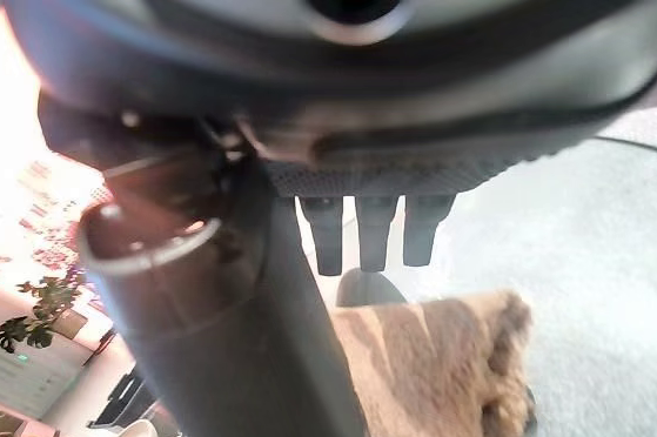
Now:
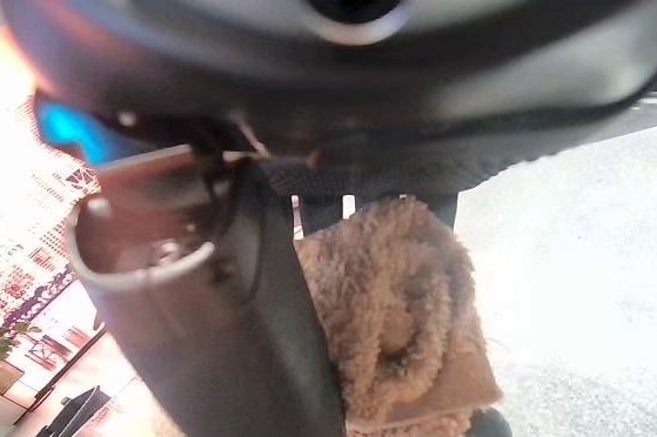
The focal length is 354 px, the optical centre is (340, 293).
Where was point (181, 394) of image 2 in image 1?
on the gripper
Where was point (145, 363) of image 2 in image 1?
on the gripper
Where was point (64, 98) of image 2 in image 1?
on the gripper
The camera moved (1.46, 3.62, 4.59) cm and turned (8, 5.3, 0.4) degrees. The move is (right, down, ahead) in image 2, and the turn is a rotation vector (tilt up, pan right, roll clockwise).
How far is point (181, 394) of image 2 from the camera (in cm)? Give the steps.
Match in image 1: it moves with the camera, so can't triangulate
Estimated depth ~ 6.4 cm
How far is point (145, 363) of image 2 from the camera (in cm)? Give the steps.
Match in image 1: it moves with the camera, so can't triangulate
Estimated depth ~ 6.0 cm
